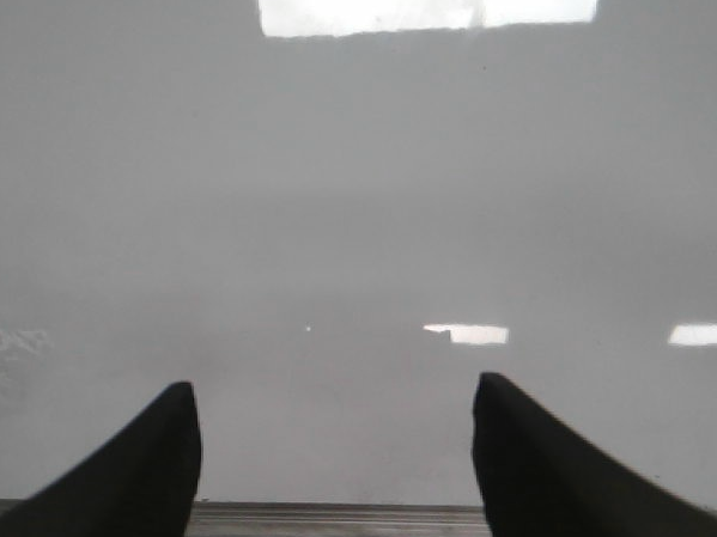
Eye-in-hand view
what's the in-plane offset to the grey rail at (334, 523) from the tool tip's line
[A] left: 0.001 m, then up: 0.160 m [B] left: 0.001 m, then down: 0.160 m
B
Please estimate how far the grey rail at (334, 523) lies ahead of the gripper tips along its pointing axis.
[A] 0.075 m [B] 0.136 m
B
